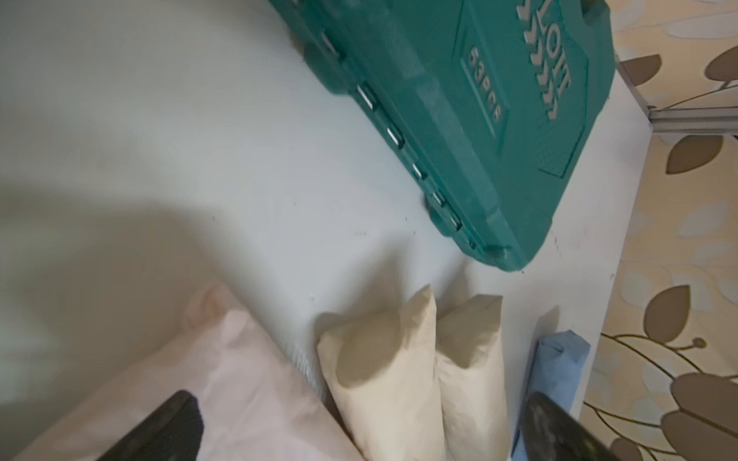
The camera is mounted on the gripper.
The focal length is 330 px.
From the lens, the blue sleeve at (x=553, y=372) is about 0.397 meters away.
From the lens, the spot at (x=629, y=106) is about 0.481 meters away.
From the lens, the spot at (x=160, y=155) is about 0.123 meters away.
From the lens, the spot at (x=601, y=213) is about 0.492 meters away.
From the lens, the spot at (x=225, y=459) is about 0.113 meters away.
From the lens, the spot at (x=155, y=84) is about 0.118 meters away.
